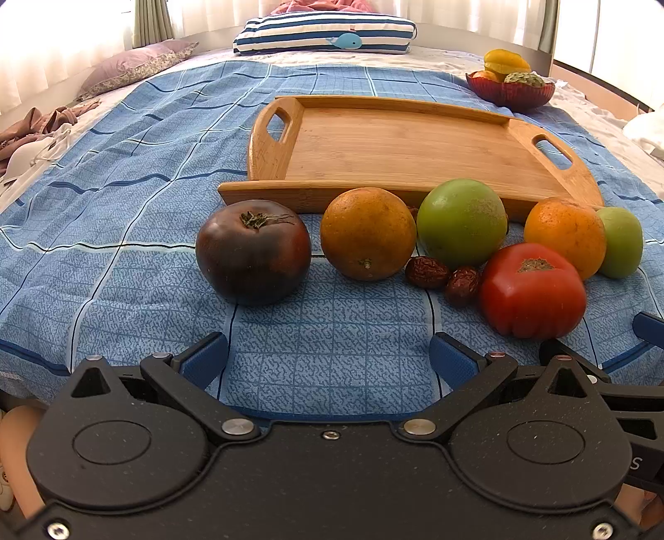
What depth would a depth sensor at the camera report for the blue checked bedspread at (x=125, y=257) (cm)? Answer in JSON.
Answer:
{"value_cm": 18.3}
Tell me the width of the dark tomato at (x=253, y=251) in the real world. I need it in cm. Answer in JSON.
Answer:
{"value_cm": 6.1}
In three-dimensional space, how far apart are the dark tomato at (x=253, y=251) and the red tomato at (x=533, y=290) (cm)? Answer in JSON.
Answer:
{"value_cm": 13.9}
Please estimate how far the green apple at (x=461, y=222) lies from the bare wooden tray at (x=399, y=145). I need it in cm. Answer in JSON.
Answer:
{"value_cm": 17.1}
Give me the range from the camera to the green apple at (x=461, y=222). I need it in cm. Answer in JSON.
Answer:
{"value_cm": 16.3}
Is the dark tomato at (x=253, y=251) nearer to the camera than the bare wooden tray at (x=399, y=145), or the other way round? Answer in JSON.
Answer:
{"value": "dark tomato"}
